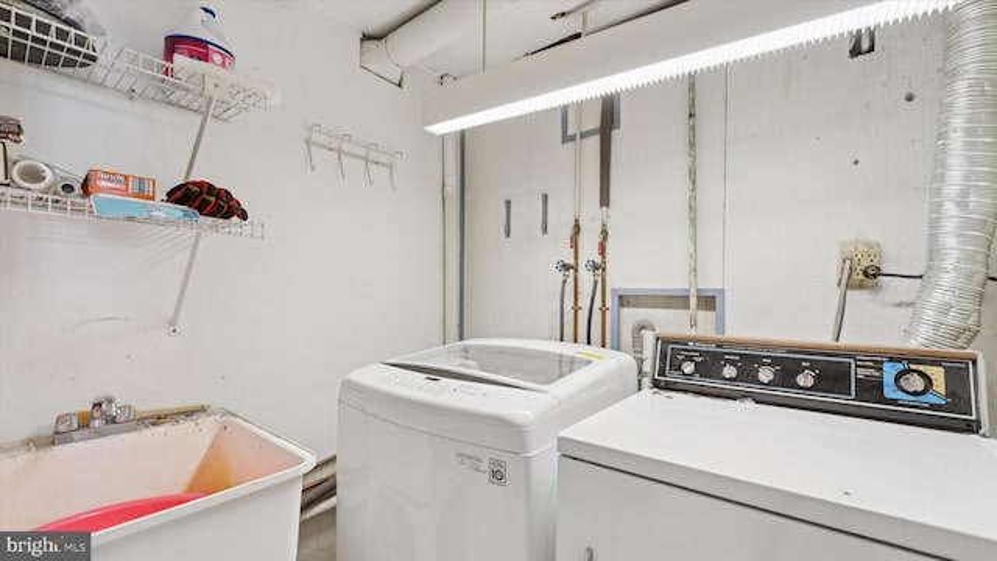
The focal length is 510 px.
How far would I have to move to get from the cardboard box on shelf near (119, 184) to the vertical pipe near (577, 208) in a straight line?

roughly 1.52 meters

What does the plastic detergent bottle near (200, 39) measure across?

roughly 0.18 meters

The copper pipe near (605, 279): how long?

roughly 0.49 meters

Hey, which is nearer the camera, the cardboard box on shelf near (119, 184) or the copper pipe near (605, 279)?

the cardboard box on shelf

